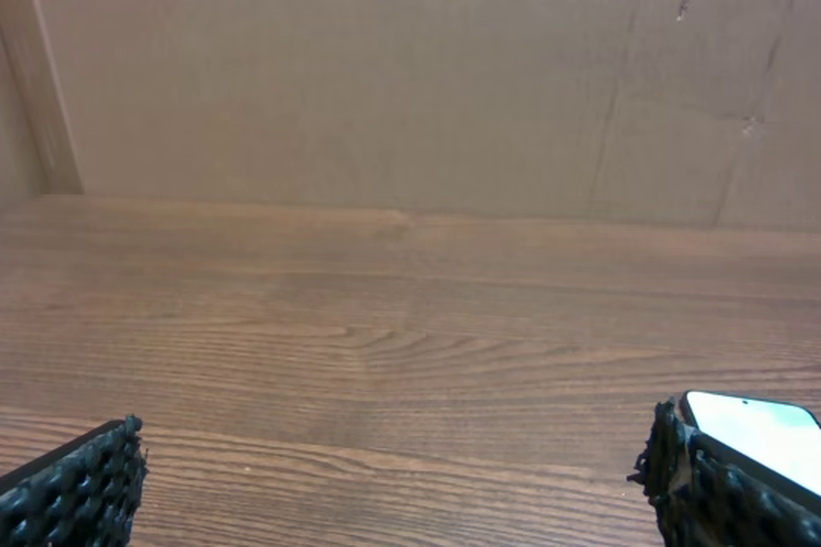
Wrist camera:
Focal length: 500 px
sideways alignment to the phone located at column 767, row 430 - right: 24.1 centimeters
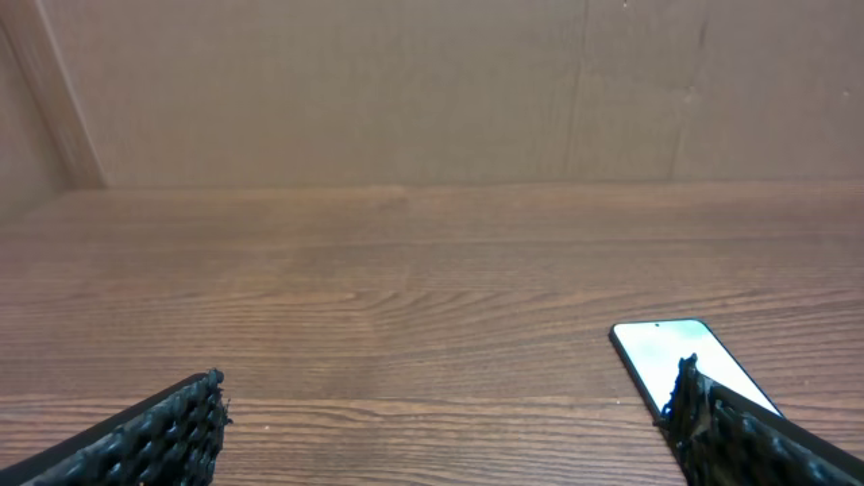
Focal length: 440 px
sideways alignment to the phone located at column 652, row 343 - right: 16.6 centimeters
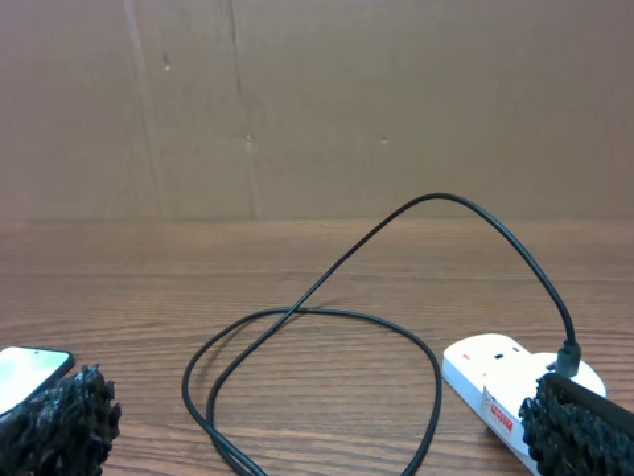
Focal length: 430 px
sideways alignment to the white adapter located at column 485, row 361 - right: 11.7 centimeters
